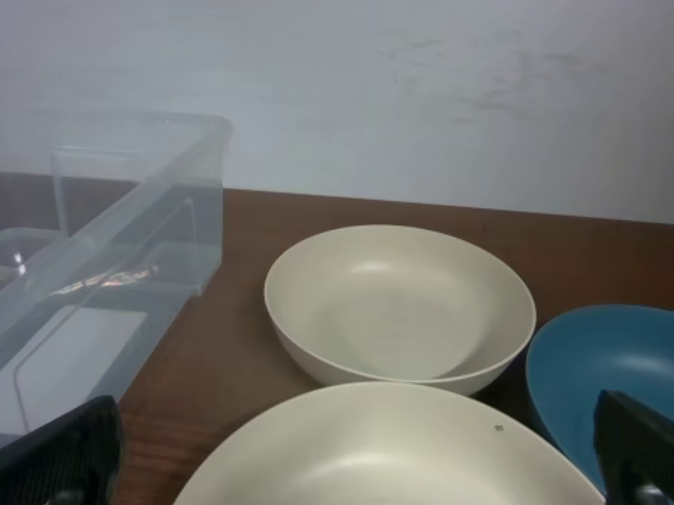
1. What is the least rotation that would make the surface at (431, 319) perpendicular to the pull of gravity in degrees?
2
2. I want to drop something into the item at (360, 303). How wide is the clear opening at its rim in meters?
0.190
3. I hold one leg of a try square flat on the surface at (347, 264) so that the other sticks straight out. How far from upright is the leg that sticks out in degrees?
61
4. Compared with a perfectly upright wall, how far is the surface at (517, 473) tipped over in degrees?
24
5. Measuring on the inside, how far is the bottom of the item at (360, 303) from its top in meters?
0.046
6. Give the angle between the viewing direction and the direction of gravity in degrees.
60
